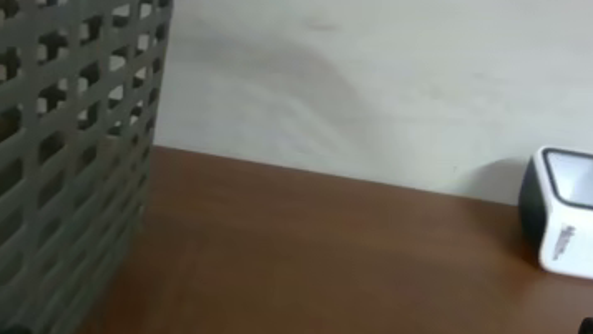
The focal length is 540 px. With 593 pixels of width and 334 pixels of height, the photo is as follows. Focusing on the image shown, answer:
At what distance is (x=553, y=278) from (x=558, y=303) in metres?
0.040

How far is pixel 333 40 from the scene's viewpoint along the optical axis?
0.588 metres

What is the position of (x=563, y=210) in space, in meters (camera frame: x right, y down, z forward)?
(0.253, 0.041, 0.502)

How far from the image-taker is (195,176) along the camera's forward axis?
23.57 inches

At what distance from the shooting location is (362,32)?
581 millimetres

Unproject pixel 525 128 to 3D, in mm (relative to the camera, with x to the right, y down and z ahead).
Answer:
(260, -43, 604)

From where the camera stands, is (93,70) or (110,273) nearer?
(93,70)

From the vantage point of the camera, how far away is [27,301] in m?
0.257

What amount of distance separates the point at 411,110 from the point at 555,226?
0.653 feet

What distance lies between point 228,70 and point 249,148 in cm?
9.8

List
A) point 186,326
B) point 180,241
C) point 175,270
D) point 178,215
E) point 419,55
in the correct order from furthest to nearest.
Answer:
point 419,55
point 178,215
point 180,241
point 175,270
point 186,326

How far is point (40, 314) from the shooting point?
0.908ft

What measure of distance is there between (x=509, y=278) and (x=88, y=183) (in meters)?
0.386

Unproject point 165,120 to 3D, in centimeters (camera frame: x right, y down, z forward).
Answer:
(-15.7, -5.6, 65.0)

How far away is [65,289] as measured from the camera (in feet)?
0.991

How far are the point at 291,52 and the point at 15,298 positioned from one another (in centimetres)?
41.9

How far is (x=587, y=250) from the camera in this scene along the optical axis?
499mm

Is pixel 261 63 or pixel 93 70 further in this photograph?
pixel 261 63

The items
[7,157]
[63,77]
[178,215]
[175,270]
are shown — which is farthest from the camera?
[178,215]

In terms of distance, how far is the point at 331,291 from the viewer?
0.450 metres

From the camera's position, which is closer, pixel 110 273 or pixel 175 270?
pixel 110 273

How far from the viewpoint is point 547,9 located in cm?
54.9

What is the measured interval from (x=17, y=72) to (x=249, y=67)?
420mm
